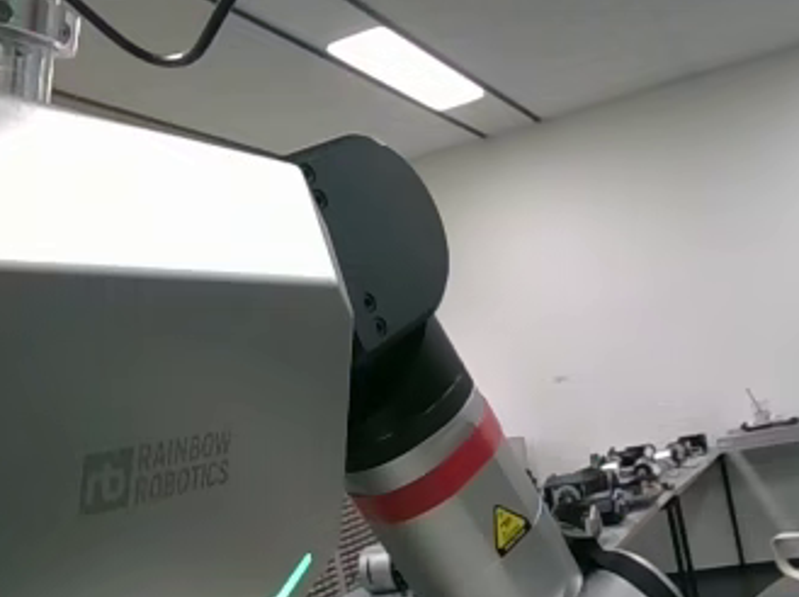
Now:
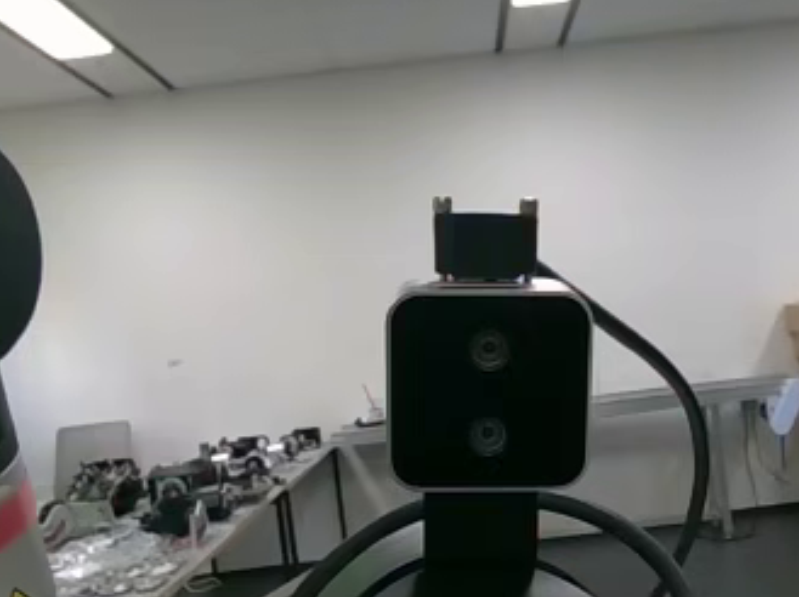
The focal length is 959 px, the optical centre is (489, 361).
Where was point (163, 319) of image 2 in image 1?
[548, 337]
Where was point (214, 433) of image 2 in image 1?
[603, 444]
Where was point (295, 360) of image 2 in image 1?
[675, 367]
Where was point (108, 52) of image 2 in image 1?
[480, 96]
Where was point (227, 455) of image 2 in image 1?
[616, 463]
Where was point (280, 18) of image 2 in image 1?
[634, 34]
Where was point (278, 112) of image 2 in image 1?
[639, 127]
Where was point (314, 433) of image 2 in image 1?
[700, 439]
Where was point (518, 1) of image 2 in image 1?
out of view
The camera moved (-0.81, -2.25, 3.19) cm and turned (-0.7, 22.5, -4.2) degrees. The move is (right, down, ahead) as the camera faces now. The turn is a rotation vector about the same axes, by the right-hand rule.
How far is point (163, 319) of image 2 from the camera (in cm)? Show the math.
In image 1: (548, 337)
Lens distortion: small
Without the rotation = (548, 337) rotated by (0.7, -22.5, 4.2) degrees = (162, 314)
Disparity in y = 314 - 319 = -5 px, too small to triangulate
Estimated depth: about 504.6 cm
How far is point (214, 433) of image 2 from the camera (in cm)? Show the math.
In image 1: (603, 444)
Lens distortion: small
Without the rotation = (603, 444) rotated by (0.7, -22.5, 4.2) degrees = (213, 429)
Disparity in y = 429 - 433 = -4 px, too small to triangulate
Estimated depth: about 500.5 cm
